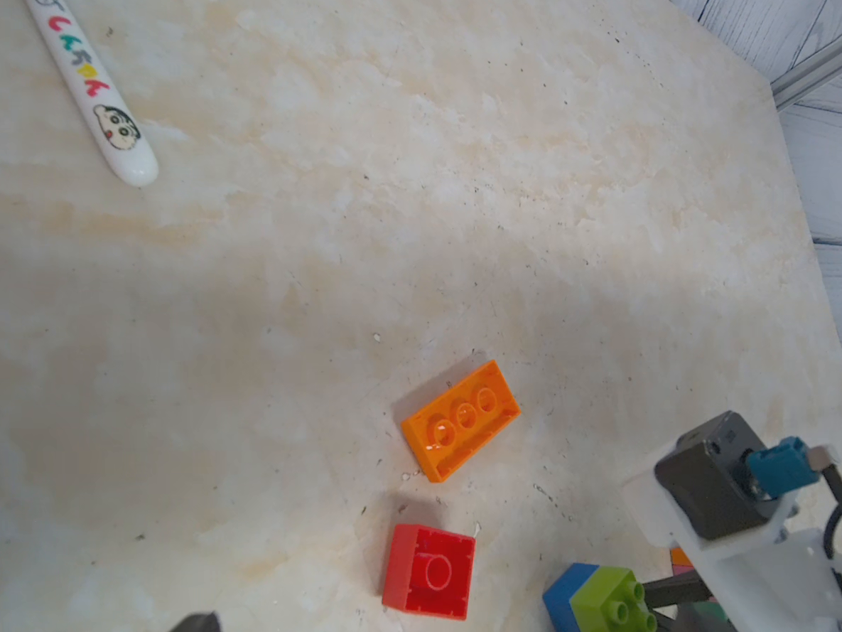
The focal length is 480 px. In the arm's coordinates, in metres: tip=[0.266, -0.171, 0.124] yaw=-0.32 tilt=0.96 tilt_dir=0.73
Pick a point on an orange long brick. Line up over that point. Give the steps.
Orange long brick: at (460, 422)
Spot straight below the gripper: (268, 581)
Offset right in the image ~ 0.080 m
Offset up in the image ~ 0.062 m
Image right, in the arm's axes = (cos(yaw), sin(yaw)) = (cos(-0.32), sin(-0.32)) = (0.949, -0.315)
Image up, in the arm's axes = (-sin(yaw), cos(yaw)) = (0.315, 0.949)
Move = offset right * image right + offset up * image up = 0.080 * (0.949, -0.315) + 0.062 * (0.315, 0.949) = (0.095, 0.034) m
Goal = tip + move = (0.266, -0.171) + (0.095, 0.034) = (0.361, -0.137) m
Length of the move = sqrt(0.095**2 + 0.034**2) = 0.101 m
Lined up before moving (within 0.02 m)? 0.101 >= 0.02, so no
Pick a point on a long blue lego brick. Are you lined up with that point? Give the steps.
Long blue lego brick: at (564, 588)
Spot straight below the gripper: (268, 581)
Offset right in the image ~ 0.151 m
Offset up in the image ~ -0.011 m
Image right, in the arm's axes = (cos(yaw), sin(yaw)) = (cos(-0.32), sin(-0.32)) = (0.949, -0.315)
Image up, in the arm's axes = (-sin(yaw), cos(yaw)) = (0.315, 0.949)
Move = offset right * image right + offset up * image up = 0.151 * (0.949, -0.315) + (-0.011) * (0.315, 0.949) = (0.140, -0.058) m
Goal = tip + move = (0.266, -0.171) + (0.140, -0.058) = (0.406, -0.229) m
Length of the move = sqrt(0.140**2 + (-0.058)**2) = 0.152 m
Lined up (within 0.02 m)? 0.152 >= 0.02, so no
